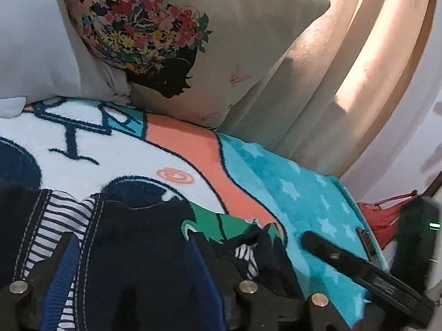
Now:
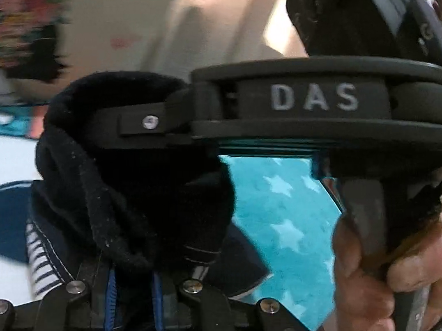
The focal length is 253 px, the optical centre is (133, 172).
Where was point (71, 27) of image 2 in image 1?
[203, 55]
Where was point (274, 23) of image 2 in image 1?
[345, 84]
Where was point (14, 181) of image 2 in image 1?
[134, 175]
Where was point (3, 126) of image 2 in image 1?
[122, 124]
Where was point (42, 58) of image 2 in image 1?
[170, 75]
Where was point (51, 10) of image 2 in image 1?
[194, 37]
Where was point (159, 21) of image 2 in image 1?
[268, 68]
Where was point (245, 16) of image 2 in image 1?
[326, 74]
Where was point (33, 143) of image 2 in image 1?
[152, 147]
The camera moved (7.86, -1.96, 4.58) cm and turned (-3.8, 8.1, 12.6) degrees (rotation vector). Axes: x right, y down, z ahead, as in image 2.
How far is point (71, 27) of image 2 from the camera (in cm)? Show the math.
In image 1: (203, 55)
Lens distortion: too large to triangulate
Depth ≈ 23.0 cm
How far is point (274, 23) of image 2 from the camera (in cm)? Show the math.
In image 1: (345, 84)
Lens distortion: too large to triangulate
Depth ≈ 39.2 cm
